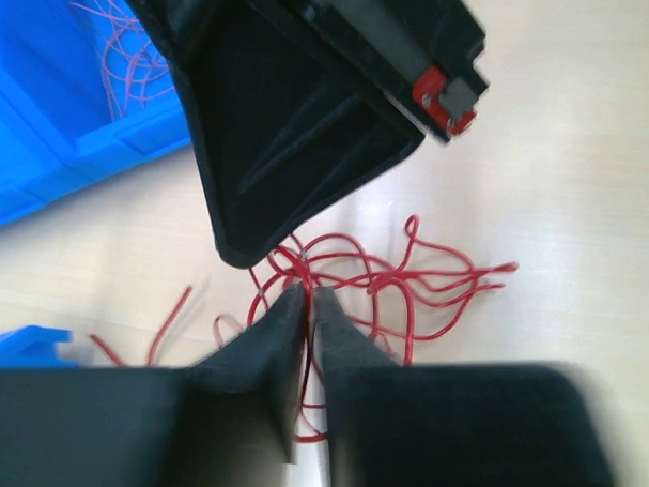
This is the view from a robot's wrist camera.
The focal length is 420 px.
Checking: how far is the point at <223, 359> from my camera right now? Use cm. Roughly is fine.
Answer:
8 cm
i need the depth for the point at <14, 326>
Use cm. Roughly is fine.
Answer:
31 cm
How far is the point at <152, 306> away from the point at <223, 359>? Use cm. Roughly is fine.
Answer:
24 cm
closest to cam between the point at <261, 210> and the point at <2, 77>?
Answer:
the point at <261, 210>
